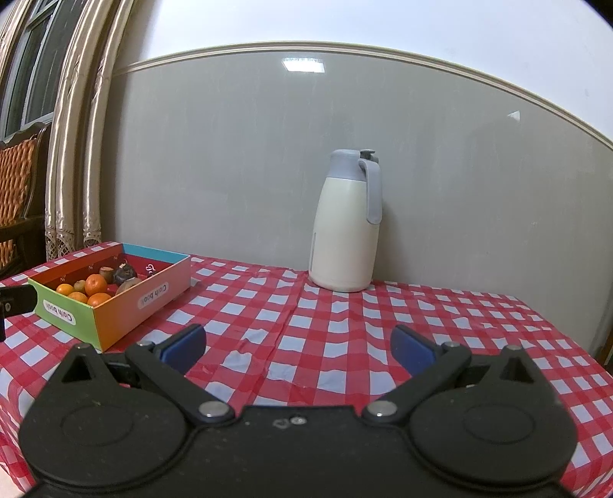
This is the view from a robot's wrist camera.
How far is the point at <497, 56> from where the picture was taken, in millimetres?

480 millimetres

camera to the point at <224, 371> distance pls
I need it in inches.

11 inches

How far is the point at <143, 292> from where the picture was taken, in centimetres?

34 centimetres

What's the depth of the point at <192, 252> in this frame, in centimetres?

72 centimetres

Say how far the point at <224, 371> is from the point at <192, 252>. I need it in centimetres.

50 centimetres

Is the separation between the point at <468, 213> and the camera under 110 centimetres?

yes

